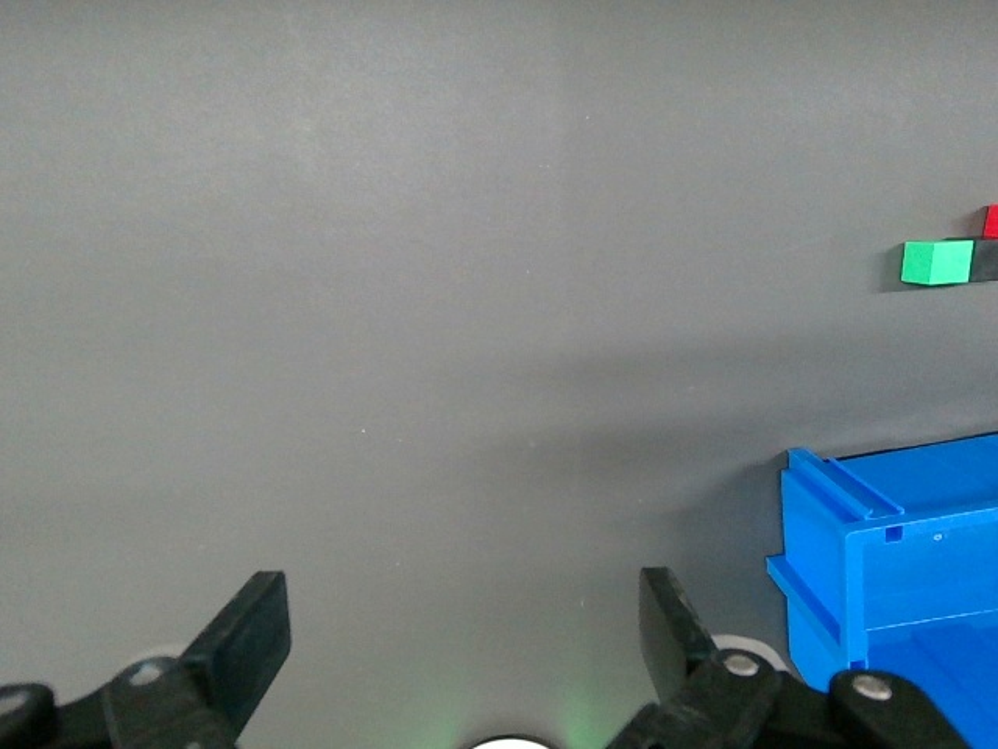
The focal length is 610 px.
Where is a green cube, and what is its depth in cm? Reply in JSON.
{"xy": [933, 264], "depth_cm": 50.4}
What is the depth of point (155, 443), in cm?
57.3
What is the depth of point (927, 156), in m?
0.512
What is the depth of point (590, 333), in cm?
55.0
